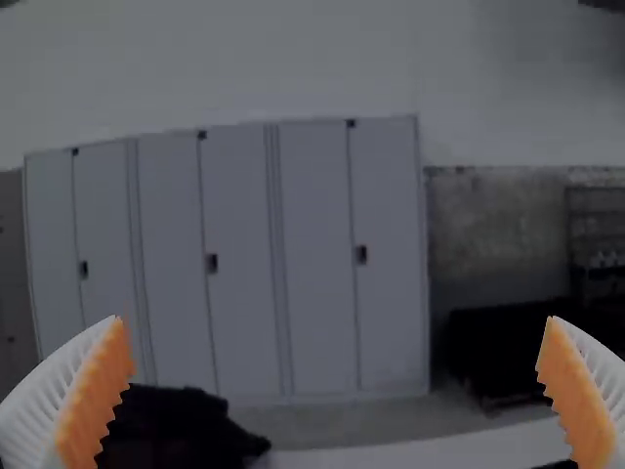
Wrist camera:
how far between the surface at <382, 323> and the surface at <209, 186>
1.44 m
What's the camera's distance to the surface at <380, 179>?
3.39 m
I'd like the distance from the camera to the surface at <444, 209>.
3.92 m
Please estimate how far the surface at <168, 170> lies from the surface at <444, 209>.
1.99 m
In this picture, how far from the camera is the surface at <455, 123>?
3.63 m
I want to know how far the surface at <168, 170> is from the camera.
3.16 m
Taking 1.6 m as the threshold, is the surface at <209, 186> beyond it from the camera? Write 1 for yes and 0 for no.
1
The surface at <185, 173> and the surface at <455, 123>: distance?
1.86 m
